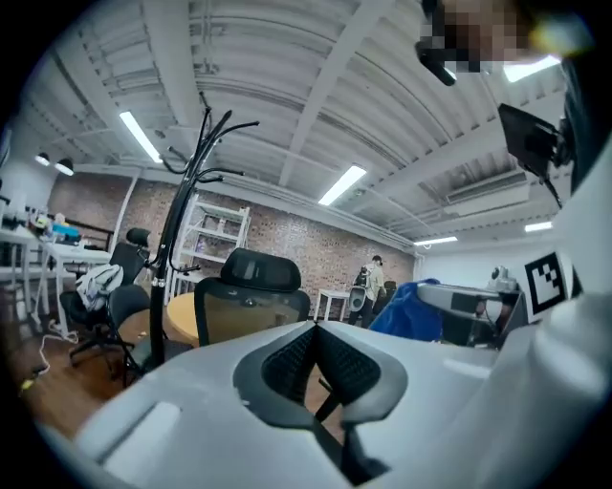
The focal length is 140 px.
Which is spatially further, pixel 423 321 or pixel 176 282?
pixel 176 282

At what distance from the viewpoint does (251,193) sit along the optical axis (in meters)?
2.902

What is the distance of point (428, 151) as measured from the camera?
1455 millimetres

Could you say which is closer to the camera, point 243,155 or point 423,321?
point 423,321

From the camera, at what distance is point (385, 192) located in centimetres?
232.7

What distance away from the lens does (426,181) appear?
6.402 ft

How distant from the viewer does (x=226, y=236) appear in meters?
2.133

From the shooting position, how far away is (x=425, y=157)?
1.553 meters

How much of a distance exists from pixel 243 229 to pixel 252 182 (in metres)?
1.008

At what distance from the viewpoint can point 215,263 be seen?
2573mm

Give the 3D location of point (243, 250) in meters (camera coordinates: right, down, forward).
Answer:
(-0.280, 0.010, 0.573)

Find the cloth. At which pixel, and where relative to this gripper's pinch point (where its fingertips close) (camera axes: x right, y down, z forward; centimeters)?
(406, 309), offset (12.1, 2.9, 5.4)

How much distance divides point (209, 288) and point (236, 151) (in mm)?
2732

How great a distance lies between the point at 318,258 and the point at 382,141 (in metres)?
2.564

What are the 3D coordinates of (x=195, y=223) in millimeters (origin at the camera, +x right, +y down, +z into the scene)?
(-2313, -513, 2453)

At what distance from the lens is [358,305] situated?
2.358 metres

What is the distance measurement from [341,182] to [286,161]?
0.928 meters

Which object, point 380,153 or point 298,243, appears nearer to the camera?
point 380,153
